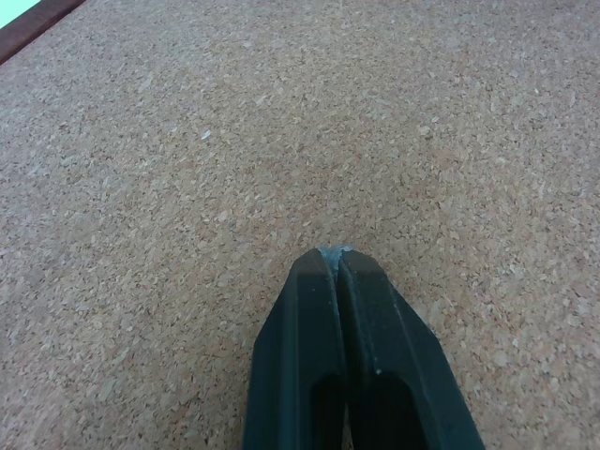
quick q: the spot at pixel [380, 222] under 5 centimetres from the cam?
nope
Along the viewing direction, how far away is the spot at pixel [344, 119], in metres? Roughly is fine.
0.13 metres
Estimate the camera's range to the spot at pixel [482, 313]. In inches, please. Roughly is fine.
4 inches
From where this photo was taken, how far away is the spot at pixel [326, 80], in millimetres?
146 millimetres
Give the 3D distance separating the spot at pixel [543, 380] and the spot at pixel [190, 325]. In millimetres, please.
90 millimetres
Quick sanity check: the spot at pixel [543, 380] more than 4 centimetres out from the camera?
yep
